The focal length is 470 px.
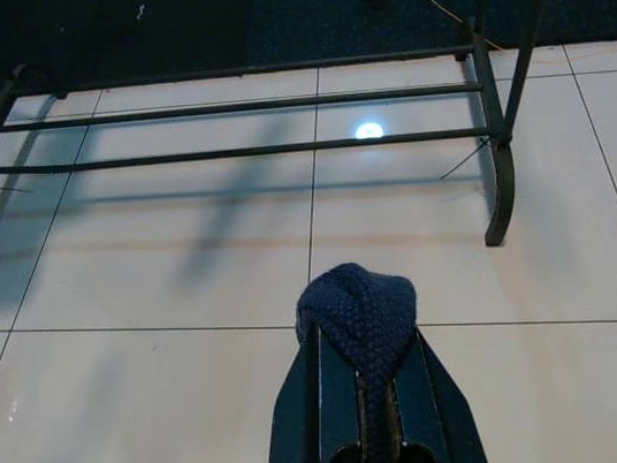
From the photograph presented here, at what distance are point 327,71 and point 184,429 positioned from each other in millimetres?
826

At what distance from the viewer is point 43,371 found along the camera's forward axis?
2.720ft

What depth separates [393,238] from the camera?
0.85m

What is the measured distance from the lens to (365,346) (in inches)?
3.24

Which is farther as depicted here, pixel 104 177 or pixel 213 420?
pixel 104 177

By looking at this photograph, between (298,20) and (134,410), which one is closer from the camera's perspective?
(134,410)

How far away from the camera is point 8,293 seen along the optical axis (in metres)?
0.92

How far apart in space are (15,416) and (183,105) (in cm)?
73.0

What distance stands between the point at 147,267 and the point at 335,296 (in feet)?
2.86

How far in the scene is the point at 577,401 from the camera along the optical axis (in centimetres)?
67.2

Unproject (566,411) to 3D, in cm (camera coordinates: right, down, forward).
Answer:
(38.2, 26.6, 66.8)

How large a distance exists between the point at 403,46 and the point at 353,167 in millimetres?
365

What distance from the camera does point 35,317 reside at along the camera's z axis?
2.909 feet

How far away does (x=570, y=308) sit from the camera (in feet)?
2.44

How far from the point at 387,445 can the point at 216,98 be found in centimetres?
113.0

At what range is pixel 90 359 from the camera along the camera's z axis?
2.711ft

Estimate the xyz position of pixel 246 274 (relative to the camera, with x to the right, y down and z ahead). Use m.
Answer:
(-0.113, 0.080, 0.861)

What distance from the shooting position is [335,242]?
34.19 inches

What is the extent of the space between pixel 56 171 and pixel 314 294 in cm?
102.4

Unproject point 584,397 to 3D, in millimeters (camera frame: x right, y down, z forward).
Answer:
(411, 248, 674)
